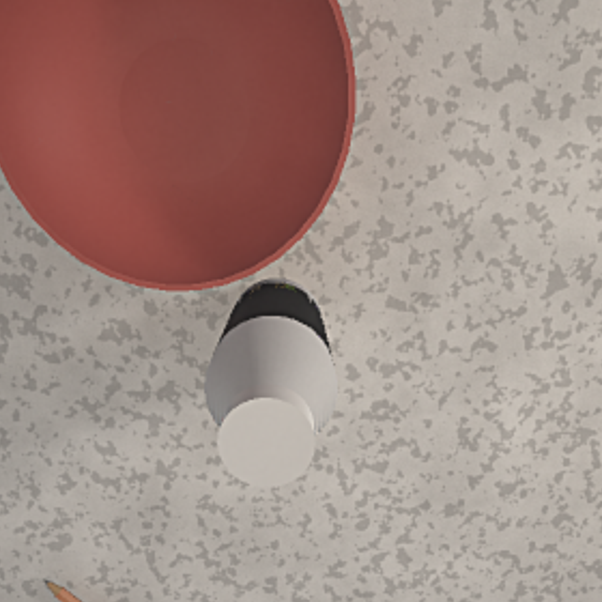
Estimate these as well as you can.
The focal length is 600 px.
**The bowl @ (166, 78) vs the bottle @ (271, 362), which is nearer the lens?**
bottle

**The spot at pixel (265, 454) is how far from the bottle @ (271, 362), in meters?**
0.036

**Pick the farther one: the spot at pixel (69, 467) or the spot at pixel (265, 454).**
spot at pixel (69, 467)

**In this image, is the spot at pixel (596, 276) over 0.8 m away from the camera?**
No

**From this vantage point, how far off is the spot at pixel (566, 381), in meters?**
0.347

